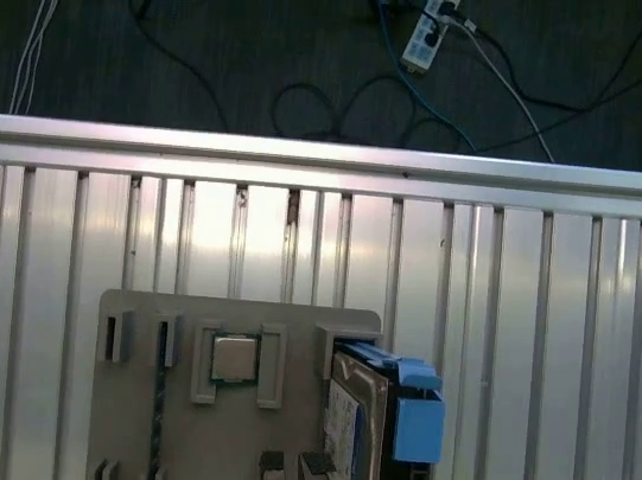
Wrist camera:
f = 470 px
Q: Am I right that the processor chip is wider than 2 in? (yes/no)
A: No.
Q: At what distance from the camera does the processor chip appear? A rough figure will do. Answer in a sentence.
A: The processor chip appears at a camera distance of 13 in.
Q: how far is the processor chip located at (234,357) from the disk located at (349,417) in real life
A rough figure will do. Answer in a sentence.
A: Between the disk and the processor chip, the distance is 4 in.
